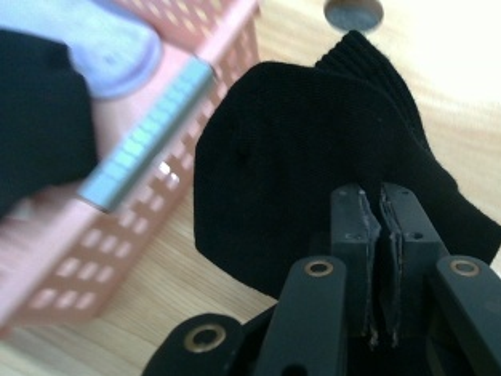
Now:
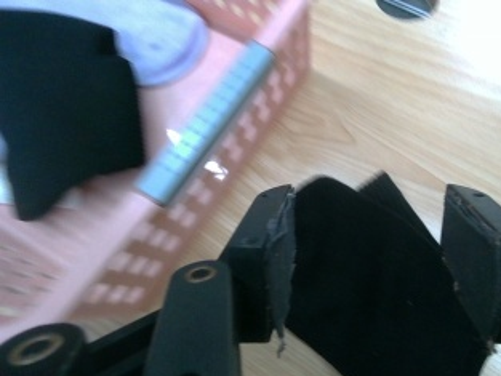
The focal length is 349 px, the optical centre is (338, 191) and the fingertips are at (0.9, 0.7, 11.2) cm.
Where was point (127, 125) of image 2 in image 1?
[78, 137]
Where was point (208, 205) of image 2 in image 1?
[161, 212]
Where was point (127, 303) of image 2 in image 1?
[77, 309]
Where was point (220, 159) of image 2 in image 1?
[169, 167]
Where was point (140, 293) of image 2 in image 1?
[91, 299]
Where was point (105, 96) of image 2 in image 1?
[55, 108]
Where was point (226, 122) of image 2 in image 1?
[168, 132]
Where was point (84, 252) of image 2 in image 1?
[28, 257]
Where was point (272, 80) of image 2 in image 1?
[221, 92]
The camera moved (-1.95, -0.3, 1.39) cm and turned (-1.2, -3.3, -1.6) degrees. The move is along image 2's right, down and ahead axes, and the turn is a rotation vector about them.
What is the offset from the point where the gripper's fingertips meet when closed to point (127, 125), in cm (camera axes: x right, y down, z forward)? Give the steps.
Match in image 1: (78, 137)
Lens distortion: small
With the camera's turn undone = (78, 137) rotated by (1.2, 3.3, 1.6) degrees = (109, 125)
Disparity in x = 109 - 127 = -18 px
Pixels from centre = 109 - 338 = -229 px
Depth = (focal length * move right - pixels from centre * move ahead) / disparity = (349 * (-1.95) - (-229) * 1.39) / (-18) = (-680.55 - (-318.31)) / (-18) = -362.24 / (-18) = 20.1 cm
Right of the camera ≈ -12.3 cm
Down from the camera ≈ -3.9 cm
Offset = (right, down, depth) - fingertips = (-12.3, -3.9, 20.1) - (0.9, 0.7, 11.2) = (-13.2, -4.6, 8.9) cm
If I closed now, would that point be between the fingertips? no
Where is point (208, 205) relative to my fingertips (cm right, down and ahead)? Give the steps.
Match in image 1: (161, 212)
Lens distortion: small
With the camera's turn undone = (161, 212) rotated by (1.2, 3.3, 1.6) degrees = (185, 200)
Disparity in x = 185 - 208 = -23 px
Pixels from centre = 185 - 338 = -153 px
Depth = (focal length * move right - pixels from centre * move ahead) / disparity = (349 * (-1.95) - (-153) * 1.39) / (-23) = (-680.55 - (-212.67)) / (-23) = -467.88 / (-23) = 20.3 cm
Right of the camera = (x - centre x) * depth / focal length = (208 - 338) * 20.3 / 349 = -7.6 cm
Down from the camera = (y - centre y) * depth / focal length = (205 - 191) * 20.3 / 349 = 0.8 cm
Offset = (right, down, depth) - fingertips = (-7.6, 0.8, 20.3) - (0.9, 0.7, 11.2) = (-8.5, 0.1, 9.1) cm
If I closed now, would that point be between the fingertips? no
